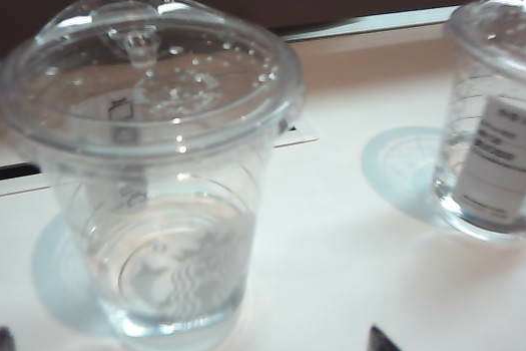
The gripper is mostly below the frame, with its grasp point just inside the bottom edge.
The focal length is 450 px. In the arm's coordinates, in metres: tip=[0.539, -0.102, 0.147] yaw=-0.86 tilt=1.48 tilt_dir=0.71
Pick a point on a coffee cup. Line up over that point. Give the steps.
Coffee cup: at (153, 210)
Where the gripper would land: below the image
Offset right in the image: about -0.043 m
Offset up in the image: about 0.156 m
Image right, in the arm's axes = (cos(yaw), sin(yaw)) = (cos(-0.86), sin(-0.86)) = (0.652, -0.758)
Image up, in the arm's axes = (-sin(yaw), cos(yaw)) = (0.758, 0.652)
Move = offset right * image right + offset up * image up = -0.043 * (0.652, -0.758) + 0.156 * (0.758, 0.652) = (0.090, 0.134) m
New position = tip + move = (0.539, -0.102) + (0.090, 0.134) = (0.629, 0.032) m
Distance to move = sqrt(0.090^2 + 0.134^2) = 0.161 m
Already lined up (within 0.02 m)? 0.161 >= 0.02, so no
